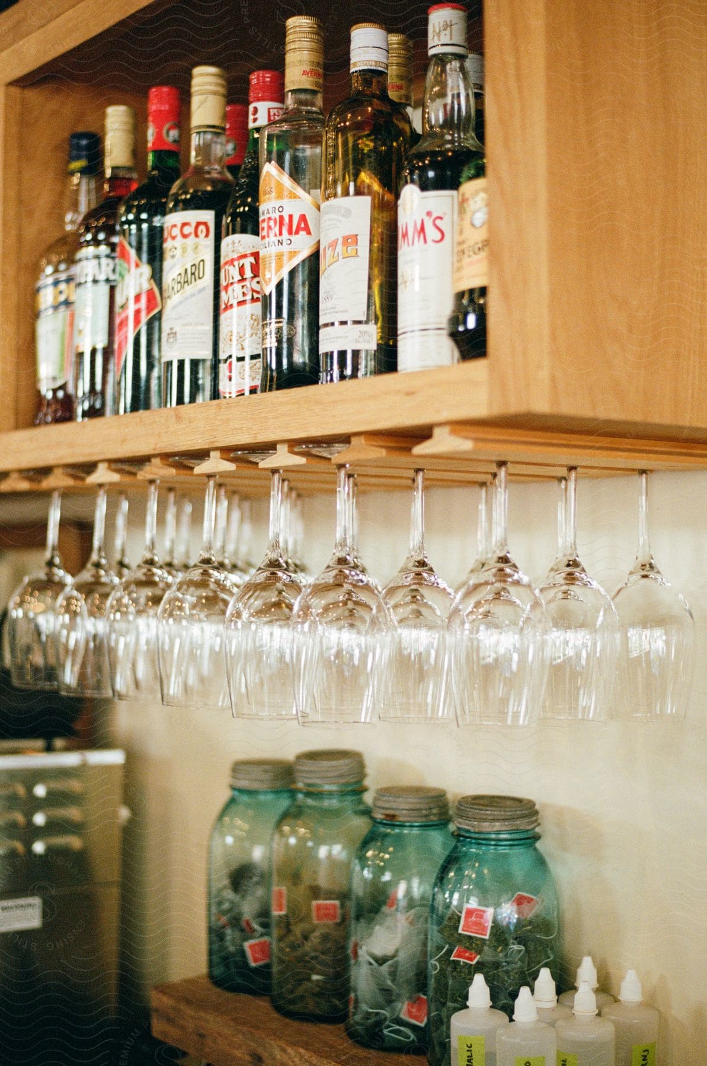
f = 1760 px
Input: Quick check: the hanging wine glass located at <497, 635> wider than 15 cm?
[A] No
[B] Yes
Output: [A] No
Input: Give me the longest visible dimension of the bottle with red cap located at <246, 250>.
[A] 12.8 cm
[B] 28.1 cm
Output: [B] 28.1 cm
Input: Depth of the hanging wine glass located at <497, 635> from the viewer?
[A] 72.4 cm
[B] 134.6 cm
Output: [B] 134.6 cm
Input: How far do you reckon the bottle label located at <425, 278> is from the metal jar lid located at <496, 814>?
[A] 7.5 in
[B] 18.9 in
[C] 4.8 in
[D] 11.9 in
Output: [B] 18.9 in
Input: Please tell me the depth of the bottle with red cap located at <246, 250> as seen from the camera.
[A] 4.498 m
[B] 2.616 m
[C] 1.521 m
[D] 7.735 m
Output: [C] 1.521 m
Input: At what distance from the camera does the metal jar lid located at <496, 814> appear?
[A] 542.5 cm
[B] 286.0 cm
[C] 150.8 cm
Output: [C] 150.8 cm
